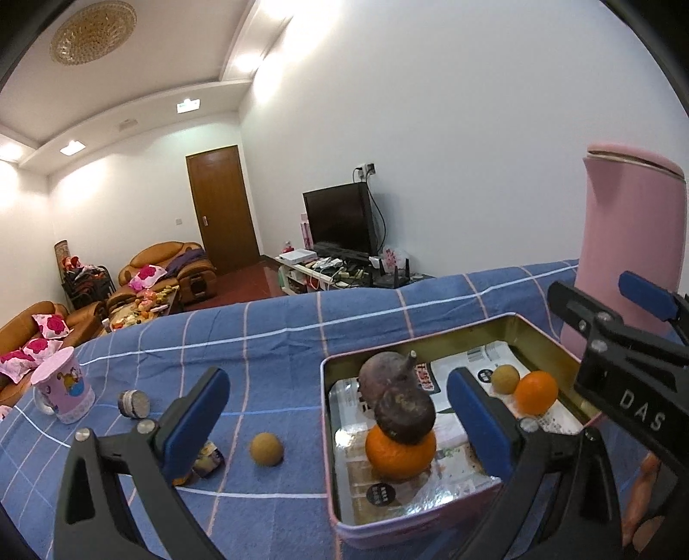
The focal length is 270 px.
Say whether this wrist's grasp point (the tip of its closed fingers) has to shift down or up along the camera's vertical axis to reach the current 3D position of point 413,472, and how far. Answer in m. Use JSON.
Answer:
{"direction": "down", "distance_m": 0.076}

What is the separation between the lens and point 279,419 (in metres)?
0.219

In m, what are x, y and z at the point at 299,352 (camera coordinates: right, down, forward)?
(-0.039, 0.060, 0.269)

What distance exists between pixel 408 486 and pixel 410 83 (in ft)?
4.935

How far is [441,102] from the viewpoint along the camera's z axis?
0.902 m

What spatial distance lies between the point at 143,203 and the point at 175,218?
0.628 metres

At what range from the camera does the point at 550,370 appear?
172 mm

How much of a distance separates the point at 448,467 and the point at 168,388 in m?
0.309

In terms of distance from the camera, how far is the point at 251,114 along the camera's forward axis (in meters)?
2.985

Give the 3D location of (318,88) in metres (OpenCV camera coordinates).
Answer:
(-0.140, -1.602, 1.594)

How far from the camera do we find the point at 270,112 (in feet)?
8.022

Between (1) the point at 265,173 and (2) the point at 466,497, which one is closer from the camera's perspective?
(2) the point at 466,497

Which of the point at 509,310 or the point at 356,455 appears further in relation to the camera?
the point at 509,310

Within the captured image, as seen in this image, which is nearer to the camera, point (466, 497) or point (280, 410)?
point (466, 497)

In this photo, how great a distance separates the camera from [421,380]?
22.9 centimetres

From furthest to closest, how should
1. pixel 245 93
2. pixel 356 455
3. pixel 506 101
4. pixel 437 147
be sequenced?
pixel 245 93
pixel 437 147
pixel 506 101
pixel 356 455

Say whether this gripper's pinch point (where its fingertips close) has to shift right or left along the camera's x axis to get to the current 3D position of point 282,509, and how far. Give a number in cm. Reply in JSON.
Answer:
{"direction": "left", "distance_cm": 3.7}

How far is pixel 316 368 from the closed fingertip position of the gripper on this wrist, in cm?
13.8

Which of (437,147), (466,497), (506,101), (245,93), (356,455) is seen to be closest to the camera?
(466,497)

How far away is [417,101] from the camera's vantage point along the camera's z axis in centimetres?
100.6

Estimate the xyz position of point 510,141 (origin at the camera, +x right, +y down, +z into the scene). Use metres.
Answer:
(0.673, -0.593, 0.731)

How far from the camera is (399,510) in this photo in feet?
0.402

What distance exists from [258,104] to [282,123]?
36.90 inches

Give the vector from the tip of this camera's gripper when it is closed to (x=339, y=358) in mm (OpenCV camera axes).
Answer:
(3, 20, 93)

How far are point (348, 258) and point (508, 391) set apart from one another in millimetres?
1567

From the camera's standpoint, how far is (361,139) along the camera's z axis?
146.4 cm

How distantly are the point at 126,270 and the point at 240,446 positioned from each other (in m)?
3.958
